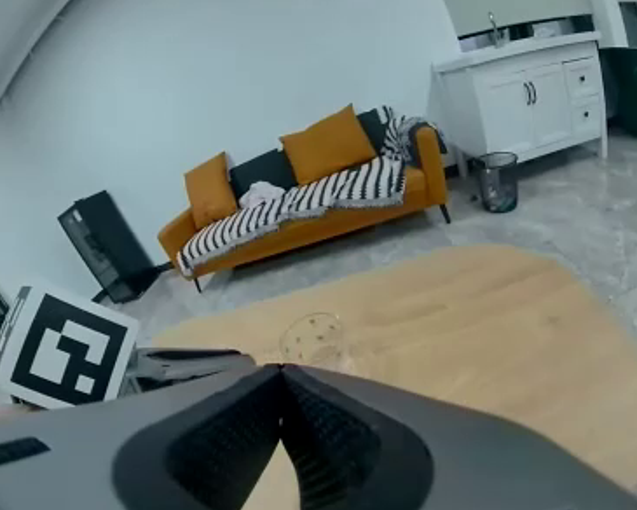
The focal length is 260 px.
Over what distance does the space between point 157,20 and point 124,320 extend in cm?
230.2

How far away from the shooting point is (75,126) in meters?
1.631

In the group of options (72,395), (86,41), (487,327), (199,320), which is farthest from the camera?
(86,41)

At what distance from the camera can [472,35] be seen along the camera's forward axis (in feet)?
4.751

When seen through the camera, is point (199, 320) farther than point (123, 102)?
No

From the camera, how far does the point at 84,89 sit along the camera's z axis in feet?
4.836

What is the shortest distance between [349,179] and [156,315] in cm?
165.4

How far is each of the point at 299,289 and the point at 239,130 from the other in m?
1.214

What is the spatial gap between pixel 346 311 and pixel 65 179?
120.71 inches

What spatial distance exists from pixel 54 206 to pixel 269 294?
9.090ft

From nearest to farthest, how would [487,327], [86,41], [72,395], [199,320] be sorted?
[72,395] < [487,327] < [199,320] < [86,41]

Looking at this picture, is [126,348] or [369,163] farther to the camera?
[369,163]

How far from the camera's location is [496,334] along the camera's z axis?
1.085 feet

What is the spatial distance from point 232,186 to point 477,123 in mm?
1649

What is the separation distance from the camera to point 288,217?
134.6cm

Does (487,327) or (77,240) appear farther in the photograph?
(77,240)

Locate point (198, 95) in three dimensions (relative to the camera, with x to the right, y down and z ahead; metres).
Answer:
(-0.847, -1.154, 1.578)

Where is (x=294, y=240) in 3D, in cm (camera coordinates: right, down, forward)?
(-13.1, -7.9, 140.8)

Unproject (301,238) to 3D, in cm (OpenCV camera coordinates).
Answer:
(-9.3, -8.8, 140.4)

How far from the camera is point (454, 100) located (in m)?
1.398

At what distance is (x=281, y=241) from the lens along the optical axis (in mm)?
1419

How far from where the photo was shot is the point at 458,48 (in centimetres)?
138.5

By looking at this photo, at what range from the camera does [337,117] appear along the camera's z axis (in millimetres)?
1534
